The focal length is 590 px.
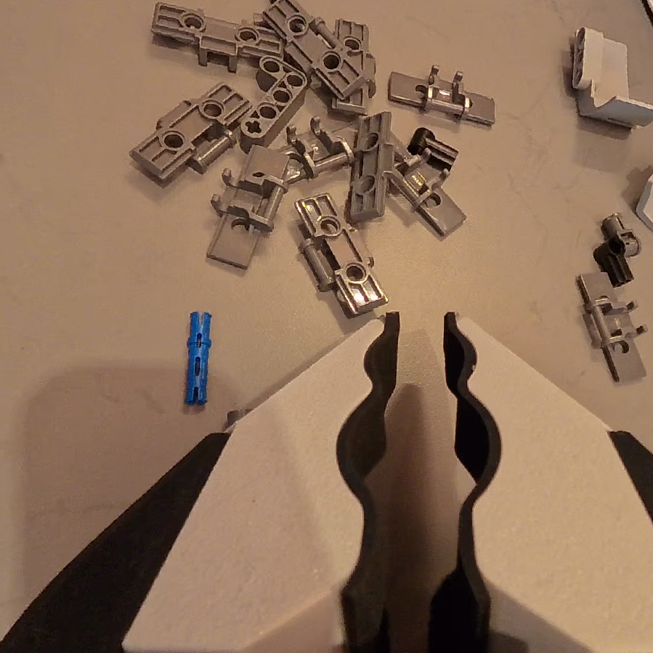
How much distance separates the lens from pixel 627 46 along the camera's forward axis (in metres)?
0.241

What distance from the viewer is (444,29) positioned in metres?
0.226

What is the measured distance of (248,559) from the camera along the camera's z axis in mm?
73

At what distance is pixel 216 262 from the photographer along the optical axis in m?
0.172

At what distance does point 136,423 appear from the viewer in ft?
0.492

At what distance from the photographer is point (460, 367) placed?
0.117m

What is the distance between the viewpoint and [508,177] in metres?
0.201
